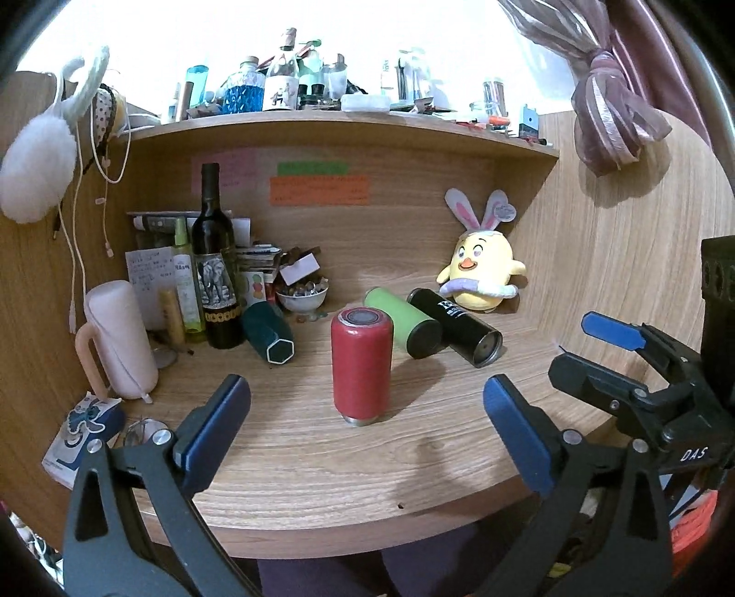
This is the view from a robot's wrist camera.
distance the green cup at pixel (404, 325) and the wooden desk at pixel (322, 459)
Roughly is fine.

About 24 cm.

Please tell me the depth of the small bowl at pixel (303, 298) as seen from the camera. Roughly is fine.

About 52 cm.

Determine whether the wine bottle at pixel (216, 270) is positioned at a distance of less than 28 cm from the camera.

No.

